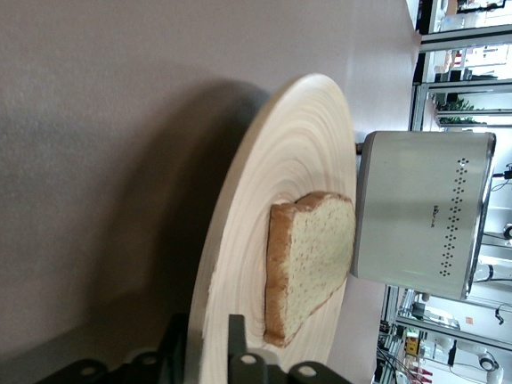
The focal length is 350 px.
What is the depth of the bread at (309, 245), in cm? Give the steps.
Real size ≈ 10.8 cm
Endpoints: (303, 322), (314, 193)
Size in the image = √((314 − 303)² + (322 − 193)²) = 129 px
Depth = focal length × real size ÷ size in the image = 350 × 10.8 ÷ 129 = 29.3 cm
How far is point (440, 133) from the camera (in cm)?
50.0
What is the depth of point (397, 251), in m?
0.527
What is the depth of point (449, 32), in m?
0.970
